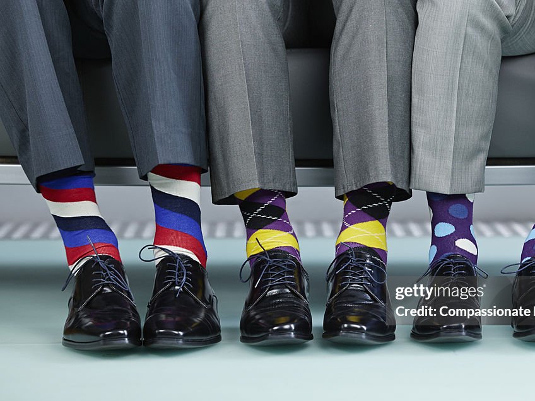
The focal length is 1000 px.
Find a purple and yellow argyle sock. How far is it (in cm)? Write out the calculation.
Position in the image: (366, 218)
Edges: (337, 256), (379, 182)
Span in pixels = sqrt((379 - 337)^2 + (256 - 182)^2) = 85 px
Actual span: about 12.2 cm
Distance from the camera = focal length * actual span / span in pixels = 1000 * 12.2 / 85 = 143.5 cm
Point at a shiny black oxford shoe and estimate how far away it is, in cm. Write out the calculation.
Position in the image: (182, 306)
Edges: (178, 254), (184, 347)
Span in pixels = sqrt((184 - 178)^2 + (347 - 254)^2) = 93 px
Actual span: about 12.4 cm
Distance from the camera = focal length * actual span / span in pixels = 1000 * 12.4 / 93 = 133.3 cm
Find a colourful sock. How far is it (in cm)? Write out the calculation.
Position in the image: (178, 210)
Edges: (170, 164), (185, 255)
Span in pixels = sqrt((185 - 170)^2 + (255 - 164)^2) = 92 px
Actual span: about 12.9 cm
Distance from the camera = focal length * actual span / span in pixels = 1000 * 12.9 / 92 = 140.2 cm
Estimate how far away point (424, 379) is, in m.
1.24
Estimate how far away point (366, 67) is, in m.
1.40
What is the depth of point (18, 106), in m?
1.40
